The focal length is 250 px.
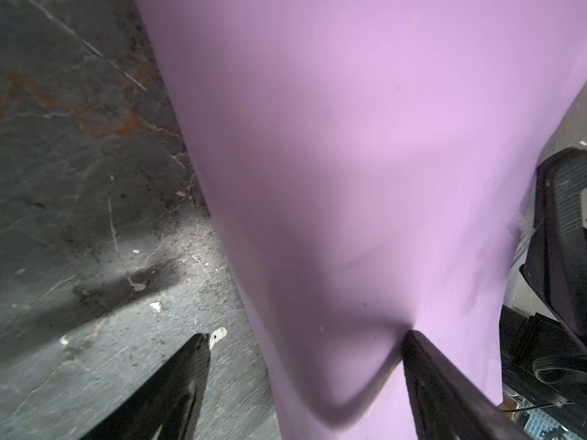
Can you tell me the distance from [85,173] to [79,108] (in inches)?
0.77

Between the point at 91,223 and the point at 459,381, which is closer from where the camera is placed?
the point at 459,381

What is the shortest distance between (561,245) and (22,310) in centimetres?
21.7

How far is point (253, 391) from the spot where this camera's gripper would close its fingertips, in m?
0.096

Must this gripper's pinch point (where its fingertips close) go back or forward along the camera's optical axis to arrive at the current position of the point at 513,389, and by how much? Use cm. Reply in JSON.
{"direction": "forward", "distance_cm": 23.2}

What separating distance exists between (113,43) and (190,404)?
112 millimetres

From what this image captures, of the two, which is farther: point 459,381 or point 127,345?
point 127,345

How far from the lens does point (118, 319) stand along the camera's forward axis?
107mm

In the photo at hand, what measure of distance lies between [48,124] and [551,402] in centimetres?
50.6

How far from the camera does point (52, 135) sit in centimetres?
7.9

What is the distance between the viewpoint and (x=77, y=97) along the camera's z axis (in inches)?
3.09

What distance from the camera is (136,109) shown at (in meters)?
0.087

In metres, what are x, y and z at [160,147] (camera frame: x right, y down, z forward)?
(-0.050, -0.026, 0.094)

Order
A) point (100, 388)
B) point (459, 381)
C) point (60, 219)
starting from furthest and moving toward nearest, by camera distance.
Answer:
point (100, 388) → point (60, 219) → point (459, 381)

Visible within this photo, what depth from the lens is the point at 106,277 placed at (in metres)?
0.099

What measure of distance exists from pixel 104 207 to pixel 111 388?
0.078m

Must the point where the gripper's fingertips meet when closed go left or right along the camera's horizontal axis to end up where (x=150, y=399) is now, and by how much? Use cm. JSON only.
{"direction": "left", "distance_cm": 4.0}

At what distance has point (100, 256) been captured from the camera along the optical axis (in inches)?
3.78

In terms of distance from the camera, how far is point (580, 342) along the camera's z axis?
4.47 inches

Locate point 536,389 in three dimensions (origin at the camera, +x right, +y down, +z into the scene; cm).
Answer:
(31.1, 20.3, 30.7)

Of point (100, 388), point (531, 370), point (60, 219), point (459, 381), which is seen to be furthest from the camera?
point (531, 370)

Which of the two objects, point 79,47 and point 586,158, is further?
point 586,158

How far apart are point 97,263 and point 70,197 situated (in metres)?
0.025

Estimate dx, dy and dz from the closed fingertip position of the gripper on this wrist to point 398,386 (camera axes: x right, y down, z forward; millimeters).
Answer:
(39, 17, 6)

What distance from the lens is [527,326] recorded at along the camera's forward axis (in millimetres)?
331

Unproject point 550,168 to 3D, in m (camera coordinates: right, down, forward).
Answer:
(0.110, -0.021, 0.098)

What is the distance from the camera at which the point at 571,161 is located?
0.316 ft
